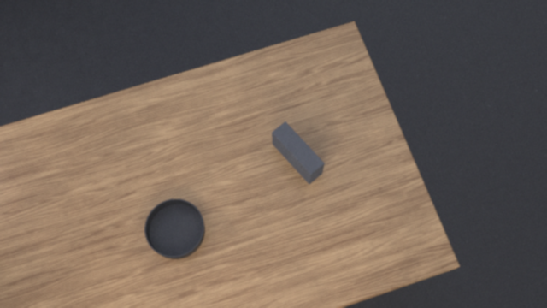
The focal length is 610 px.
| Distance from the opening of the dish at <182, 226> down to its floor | 0.025 m |
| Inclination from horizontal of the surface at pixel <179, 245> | 0 deg |
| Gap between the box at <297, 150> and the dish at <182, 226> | 0.183 m |
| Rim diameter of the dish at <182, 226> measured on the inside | 0.099 m |
